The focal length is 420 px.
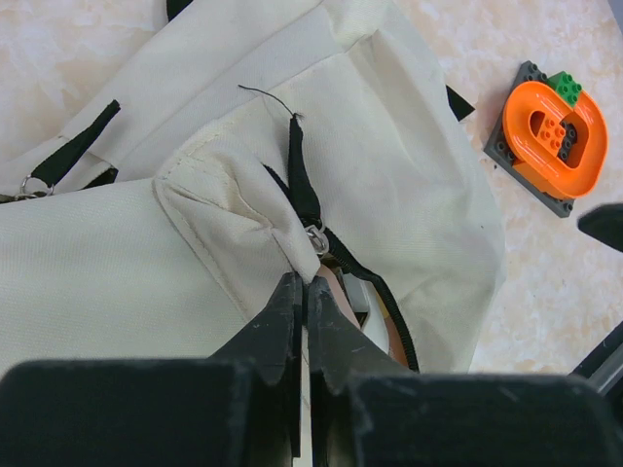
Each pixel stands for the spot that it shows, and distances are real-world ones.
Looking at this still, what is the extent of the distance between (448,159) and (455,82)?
27.7cm

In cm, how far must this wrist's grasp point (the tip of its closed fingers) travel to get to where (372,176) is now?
5.9

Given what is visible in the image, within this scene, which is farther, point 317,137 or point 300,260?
point 317,137

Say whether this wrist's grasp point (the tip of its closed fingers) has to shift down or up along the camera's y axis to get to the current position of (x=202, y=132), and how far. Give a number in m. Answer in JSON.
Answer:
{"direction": "up", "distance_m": 0.057}

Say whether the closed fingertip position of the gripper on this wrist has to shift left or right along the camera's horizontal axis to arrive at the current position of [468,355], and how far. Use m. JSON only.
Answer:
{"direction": "right", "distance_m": 0.081}

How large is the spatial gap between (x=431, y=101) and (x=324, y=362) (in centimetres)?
17.2

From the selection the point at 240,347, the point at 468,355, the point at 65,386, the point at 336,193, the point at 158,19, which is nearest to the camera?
the point at 65,386

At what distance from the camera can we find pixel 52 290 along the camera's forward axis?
0.14m

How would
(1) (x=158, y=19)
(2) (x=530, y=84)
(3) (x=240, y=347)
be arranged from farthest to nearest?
(2) (x=530, y=84) > (1) (x=158, y=19) > (3) (x=240, y=347)

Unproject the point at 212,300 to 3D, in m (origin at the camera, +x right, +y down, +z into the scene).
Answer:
(-0.038, 0.026, 0.161)

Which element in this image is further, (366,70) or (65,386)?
(366,70)

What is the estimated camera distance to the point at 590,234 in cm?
14.3

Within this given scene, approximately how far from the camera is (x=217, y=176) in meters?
0.15

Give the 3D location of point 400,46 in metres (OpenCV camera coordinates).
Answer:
(0.048, -0.100, 0.225)

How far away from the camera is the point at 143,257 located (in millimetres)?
152

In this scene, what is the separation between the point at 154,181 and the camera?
0.15 m

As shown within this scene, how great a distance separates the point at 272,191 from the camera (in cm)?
14.8

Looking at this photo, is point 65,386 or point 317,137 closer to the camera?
point 65,386

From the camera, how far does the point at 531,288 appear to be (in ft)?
1.46

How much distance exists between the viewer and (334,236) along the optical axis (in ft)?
0.51

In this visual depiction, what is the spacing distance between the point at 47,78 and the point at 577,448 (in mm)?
352

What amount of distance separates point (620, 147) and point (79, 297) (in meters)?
0.62

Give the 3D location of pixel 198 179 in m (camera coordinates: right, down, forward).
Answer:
(-0.041, -0.019, 0.150)

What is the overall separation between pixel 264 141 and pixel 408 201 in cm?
6.4

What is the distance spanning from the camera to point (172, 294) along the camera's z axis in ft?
0.51

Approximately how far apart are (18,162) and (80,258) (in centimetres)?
17.9

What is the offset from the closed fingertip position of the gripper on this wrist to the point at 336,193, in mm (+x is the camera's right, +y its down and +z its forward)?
(12, -36, 20)
